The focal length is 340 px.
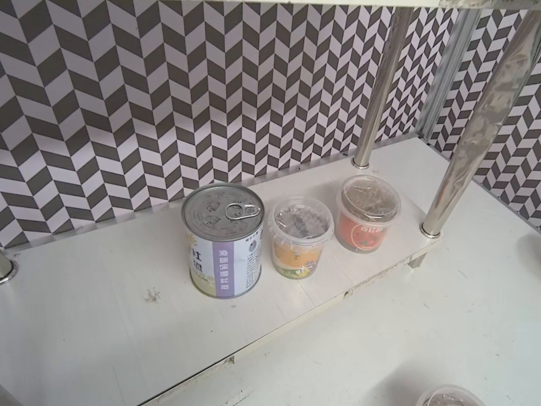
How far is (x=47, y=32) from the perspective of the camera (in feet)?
1.221

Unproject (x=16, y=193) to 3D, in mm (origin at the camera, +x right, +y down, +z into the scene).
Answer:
(-288, -8, 440)

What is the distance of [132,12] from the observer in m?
0.396

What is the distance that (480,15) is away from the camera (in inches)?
25.96

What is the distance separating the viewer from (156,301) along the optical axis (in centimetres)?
34.6

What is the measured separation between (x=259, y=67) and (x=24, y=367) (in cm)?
41.1

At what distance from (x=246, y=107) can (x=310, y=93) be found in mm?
120

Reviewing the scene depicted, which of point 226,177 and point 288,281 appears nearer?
point 288,281

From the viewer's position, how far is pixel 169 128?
48.7 centimetres

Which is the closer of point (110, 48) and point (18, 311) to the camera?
point (18, 311)

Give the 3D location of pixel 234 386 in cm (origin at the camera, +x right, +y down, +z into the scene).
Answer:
(-3.5, 18.1, 35.6)

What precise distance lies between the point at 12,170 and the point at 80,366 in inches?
9.35

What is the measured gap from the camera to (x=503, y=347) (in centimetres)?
40.6

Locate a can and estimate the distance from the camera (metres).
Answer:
(222,237), 0.305 metres

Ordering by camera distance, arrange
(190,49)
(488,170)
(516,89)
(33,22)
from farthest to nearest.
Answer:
(488,170)
(190,49)
(33,22)
(516,89)

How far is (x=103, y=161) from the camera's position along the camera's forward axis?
468 millimetres

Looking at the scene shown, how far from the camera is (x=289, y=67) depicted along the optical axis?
530 millimetres

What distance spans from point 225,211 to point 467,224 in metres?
0.463
